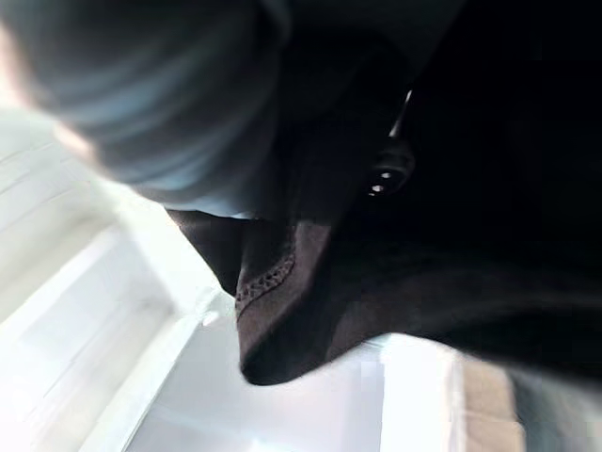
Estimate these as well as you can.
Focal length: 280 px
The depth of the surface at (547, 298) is 84 millimeters.
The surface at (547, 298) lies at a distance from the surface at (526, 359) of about 19 millimeters.
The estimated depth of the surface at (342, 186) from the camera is 85 millimeters.
